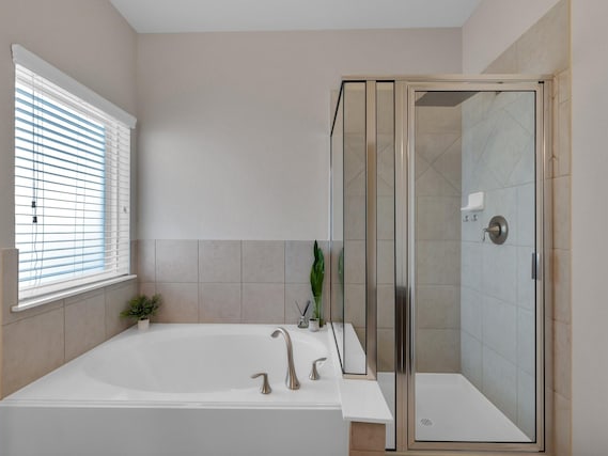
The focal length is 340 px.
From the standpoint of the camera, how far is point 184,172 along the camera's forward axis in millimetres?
2312

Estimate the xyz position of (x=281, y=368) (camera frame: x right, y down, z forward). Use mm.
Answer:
(-137, 852, 2065)

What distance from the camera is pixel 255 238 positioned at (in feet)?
7.60

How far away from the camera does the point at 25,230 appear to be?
4.69 ft

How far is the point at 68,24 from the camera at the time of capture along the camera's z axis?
1662mm

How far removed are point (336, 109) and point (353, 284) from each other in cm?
111

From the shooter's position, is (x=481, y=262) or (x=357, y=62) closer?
(x=481, y=262)

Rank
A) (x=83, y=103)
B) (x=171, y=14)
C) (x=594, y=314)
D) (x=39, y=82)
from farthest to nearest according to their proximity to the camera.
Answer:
(x=171, y=14), (x=83, y=103), (x=39, y=82), (x=594, y=314)

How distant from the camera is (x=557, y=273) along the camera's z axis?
4.67 ft

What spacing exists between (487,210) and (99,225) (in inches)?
80.7

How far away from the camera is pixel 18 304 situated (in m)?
1.38

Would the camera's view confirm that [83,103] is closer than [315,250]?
Yes

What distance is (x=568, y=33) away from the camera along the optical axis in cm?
135

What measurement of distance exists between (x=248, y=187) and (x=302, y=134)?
514 millimetres

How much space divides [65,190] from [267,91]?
134 centimetres

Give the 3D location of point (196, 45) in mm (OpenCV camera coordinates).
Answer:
(-732, -1238, 2306)

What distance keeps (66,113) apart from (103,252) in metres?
0.78

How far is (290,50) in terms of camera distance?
2.29m

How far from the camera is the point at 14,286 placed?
1338mm

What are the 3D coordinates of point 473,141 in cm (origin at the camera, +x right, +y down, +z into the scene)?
(72, -37, 147)

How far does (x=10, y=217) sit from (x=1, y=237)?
86 mm

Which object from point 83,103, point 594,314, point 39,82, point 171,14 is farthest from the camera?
point 171,14

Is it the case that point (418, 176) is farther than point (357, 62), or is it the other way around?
point (357, 62)
